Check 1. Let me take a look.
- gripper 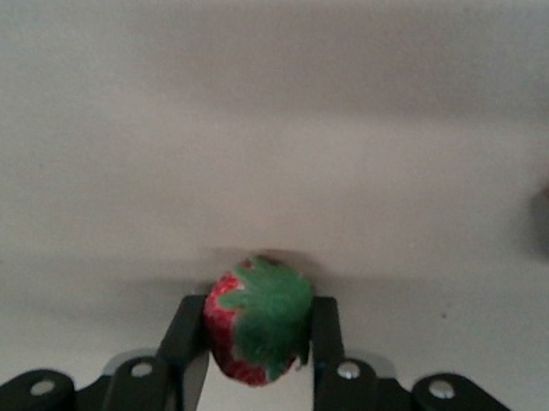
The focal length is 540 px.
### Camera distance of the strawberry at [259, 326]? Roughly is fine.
14 centimetres

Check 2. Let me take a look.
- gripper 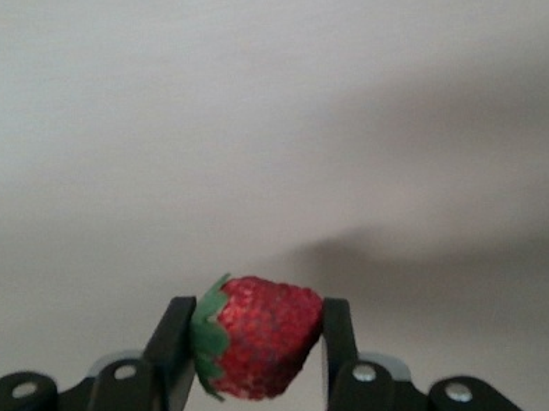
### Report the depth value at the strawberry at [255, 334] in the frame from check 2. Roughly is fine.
13 centimetres

